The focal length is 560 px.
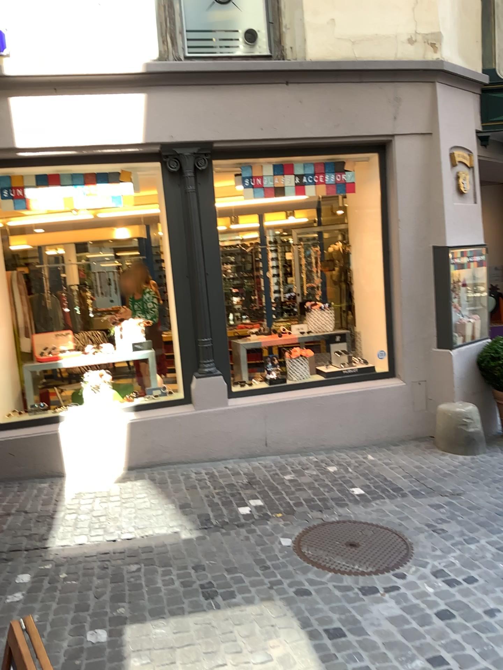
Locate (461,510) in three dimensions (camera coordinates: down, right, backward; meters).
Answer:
(1.23, 1.45, -3.89)

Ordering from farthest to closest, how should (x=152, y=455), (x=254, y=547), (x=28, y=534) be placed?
(x=152, y=455) > (x=28, y=534) > (x=254, y=547)

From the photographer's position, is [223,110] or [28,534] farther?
[223,110]

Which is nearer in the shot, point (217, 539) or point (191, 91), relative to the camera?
point (217, 539)

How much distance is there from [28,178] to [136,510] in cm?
279

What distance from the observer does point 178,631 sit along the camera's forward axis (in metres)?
2.61

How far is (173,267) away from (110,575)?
265 centimetres

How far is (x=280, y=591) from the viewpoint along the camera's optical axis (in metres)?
2.93

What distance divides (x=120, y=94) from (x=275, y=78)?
1313 mm

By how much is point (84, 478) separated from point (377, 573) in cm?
265

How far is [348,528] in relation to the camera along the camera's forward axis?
12.0 feet

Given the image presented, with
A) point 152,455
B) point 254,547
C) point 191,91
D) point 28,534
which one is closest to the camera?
point 254,547

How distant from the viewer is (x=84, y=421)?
481 cm

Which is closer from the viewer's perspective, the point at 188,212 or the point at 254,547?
the point at 254,547

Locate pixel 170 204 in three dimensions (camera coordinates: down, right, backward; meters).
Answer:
(-1.11, -0.71, -4.83)

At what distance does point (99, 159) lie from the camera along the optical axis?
4652 mm

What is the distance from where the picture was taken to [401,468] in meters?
4.73

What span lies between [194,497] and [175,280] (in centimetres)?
186

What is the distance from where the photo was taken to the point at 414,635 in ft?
8.25

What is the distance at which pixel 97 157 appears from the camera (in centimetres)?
460

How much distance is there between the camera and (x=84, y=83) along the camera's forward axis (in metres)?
4.42

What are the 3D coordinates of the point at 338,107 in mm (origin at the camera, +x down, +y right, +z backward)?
(-2010, 760, -4977)

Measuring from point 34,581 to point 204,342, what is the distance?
2.41 metres
